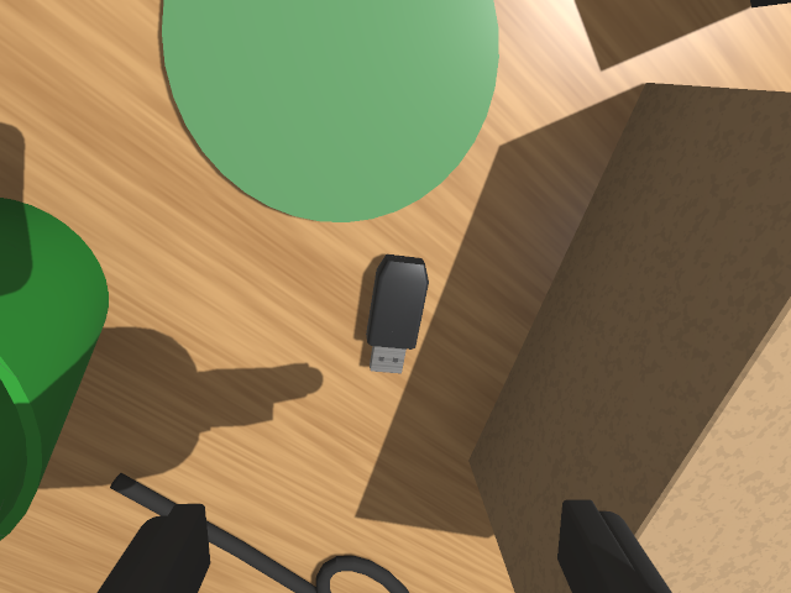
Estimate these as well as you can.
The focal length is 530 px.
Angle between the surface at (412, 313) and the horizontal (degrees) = 0
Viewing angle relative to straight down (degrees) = 25
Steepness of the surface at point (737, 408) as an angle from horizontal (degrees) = 0
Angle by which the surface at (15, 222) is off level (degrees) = 80
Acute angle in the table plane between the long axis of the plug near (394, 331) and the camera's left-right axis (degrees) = 81
